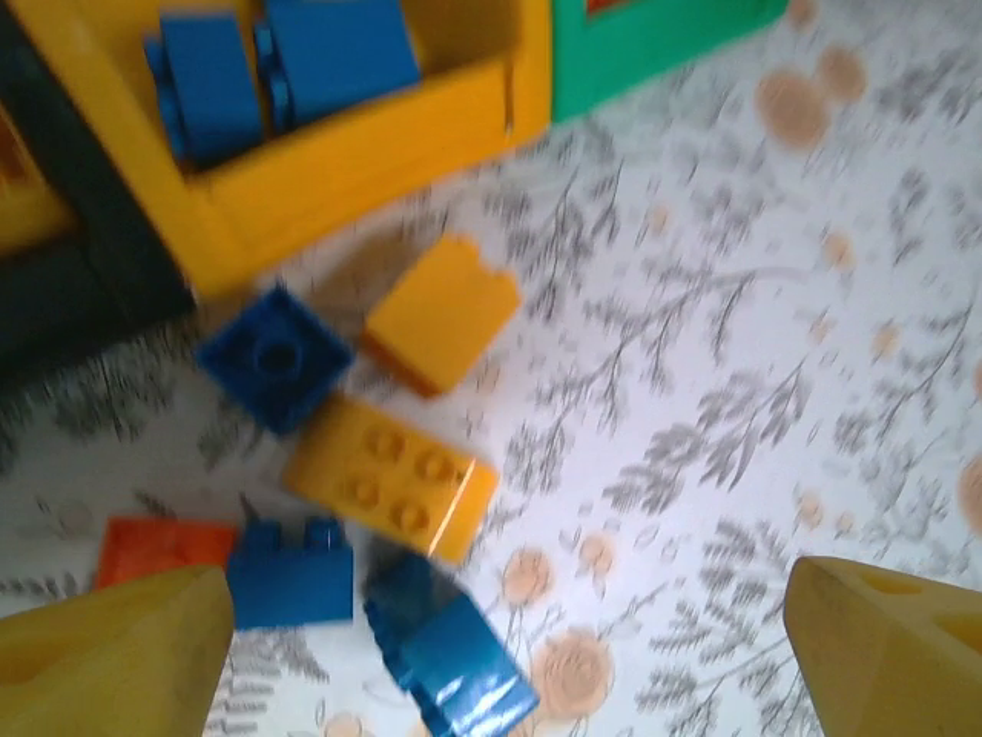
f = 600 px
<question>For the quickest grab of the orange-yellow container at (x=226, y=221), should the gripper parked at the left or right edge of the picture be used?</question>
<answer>left</answer>
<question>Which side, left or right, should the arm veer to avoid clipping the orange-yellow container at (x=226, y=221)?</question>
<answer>right</answer>
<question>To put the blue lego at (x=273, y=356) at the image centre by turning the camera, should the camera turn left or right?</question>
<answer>left</answer>
